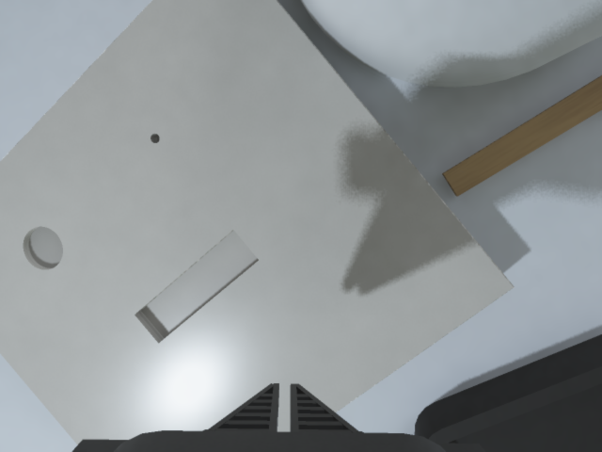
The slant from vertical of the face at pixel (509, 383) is 0 deg.
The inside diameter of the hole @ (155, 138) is 4 millimeters.
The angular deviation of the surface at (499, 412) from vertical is 89 deg.
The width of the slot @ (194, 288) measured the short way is 18 millimeters.
